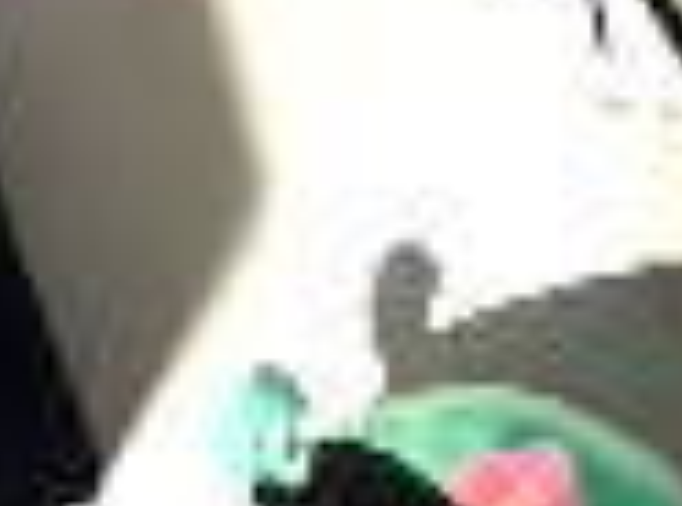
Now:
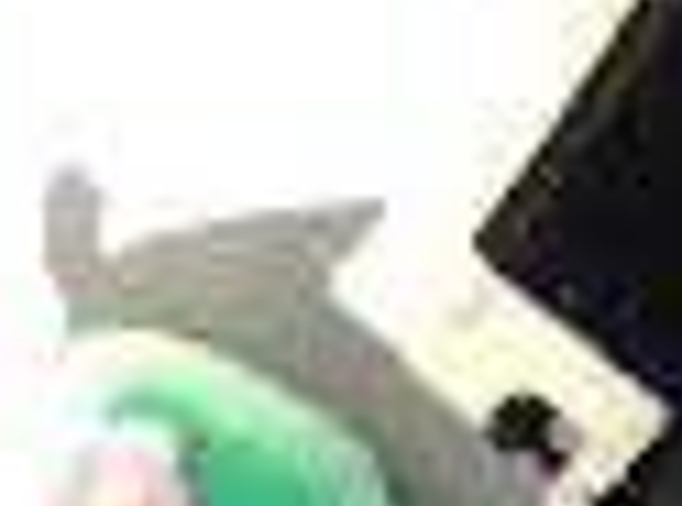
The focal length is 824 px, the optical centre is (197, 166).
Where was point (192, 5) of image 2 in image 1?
[544, 103]
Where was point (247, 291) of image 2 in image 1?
[576, 361]
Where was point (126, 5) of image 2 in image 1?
[479, 102]
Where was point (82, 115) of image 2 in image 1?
[426, 200]
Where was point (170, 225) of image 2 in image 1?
[505, 305]
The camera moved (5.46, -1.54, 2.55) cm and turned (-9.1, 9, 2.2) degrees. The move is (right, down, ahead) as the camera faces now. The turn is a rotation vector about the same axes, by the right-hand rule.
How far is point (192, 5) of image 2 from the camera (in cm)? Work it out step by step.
In image 1: (544, 103)
Lens distortion: too large to triangulate
Estimated depth: about 17.6 cm
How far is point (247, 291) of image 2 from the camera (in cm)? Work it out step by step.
In image 1: (576, 361)
Lens distortion: too large to triangulate
Estimated depth: about 19.2 cm
